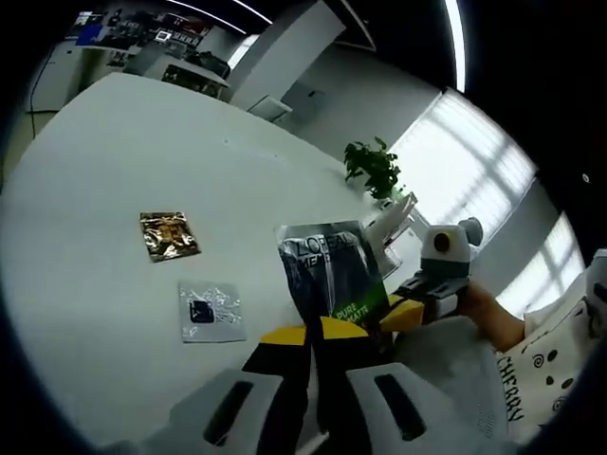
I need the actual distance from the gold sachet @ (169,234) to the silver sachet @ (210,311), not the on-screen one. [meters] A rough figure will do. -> 0.10 m
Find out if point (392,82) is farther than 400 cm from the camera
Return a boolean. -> false
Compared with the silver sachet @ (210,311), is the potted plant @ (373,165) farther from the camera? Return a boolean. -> true
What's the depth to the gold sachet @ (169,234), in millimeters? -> 185 mm
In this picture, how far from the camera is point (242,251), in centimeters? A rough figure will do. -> 25 cm
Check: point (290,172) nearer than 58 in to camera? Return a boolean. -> true
